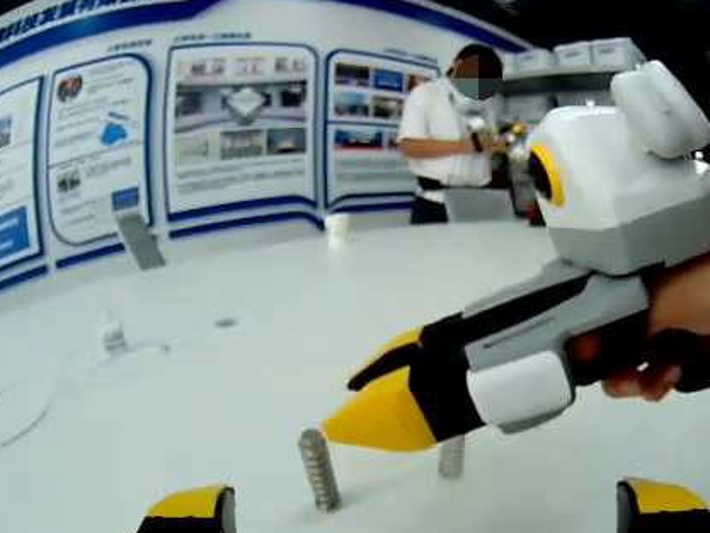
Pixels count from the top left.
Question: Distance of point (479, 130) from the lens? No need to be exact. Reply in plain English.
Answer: Looks like 1.5 m.

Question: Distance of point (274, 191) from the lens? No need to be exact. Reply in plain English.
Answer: Looks like 2.2 m.

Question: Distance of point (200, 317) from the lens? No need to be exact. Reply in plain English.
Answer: Looks like 0.5 m.

